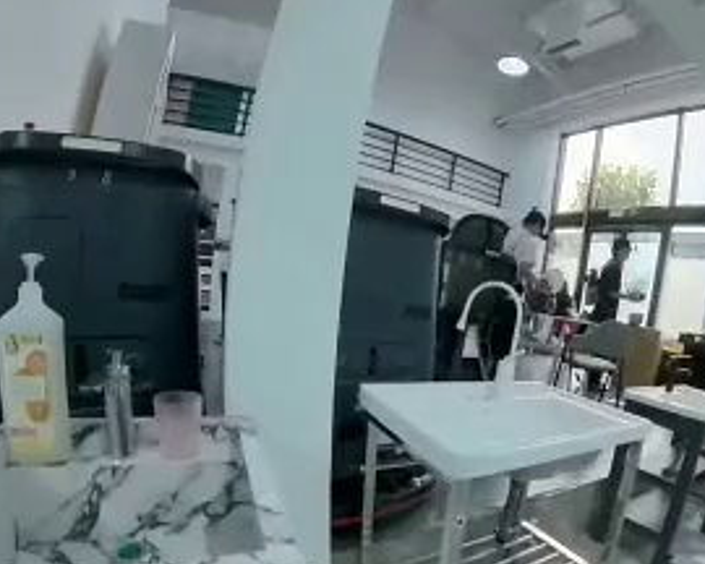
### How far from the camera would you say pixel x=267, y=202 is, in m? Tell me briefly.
Maybe 0.77m.

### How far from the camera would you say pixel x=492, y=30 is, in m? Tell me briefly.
Maybe 5.10m.

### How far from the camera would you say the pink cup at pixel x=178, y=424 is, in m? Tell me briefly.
Maybe 0.62m.

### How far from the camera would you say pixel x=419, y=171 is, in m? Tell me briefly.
Maybe 5.90m.

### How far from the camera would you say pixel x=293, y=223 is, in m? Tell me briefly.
Maybe 0.78m.

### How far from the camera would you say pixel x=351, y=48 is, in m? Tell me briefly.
Maybe 0.80m.

